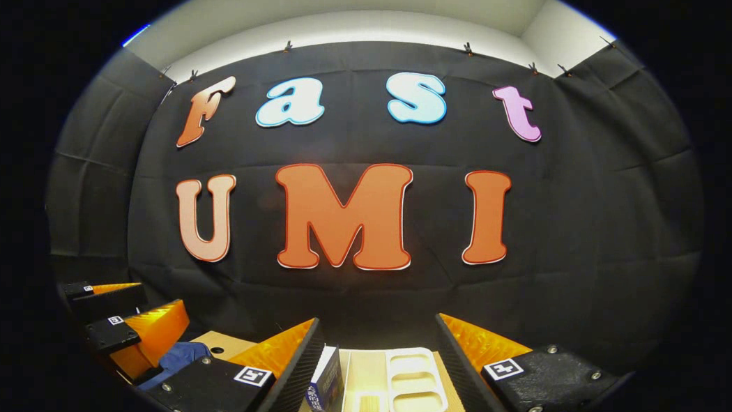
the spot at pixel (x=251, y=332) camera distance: 59.2 centimeters
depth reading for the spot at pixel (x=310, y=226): 55.7 centimeters
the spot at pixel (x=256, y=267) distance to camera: 57.3 centimeters
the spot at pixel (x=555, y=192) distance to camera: 53.6 centimeters
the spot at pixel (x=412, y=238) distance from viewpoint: 54.7 centimeters
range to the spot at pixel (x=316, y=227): 55.3 centimeters
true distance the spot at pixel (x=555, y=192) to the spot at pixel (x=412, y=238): 52.3 centimeters
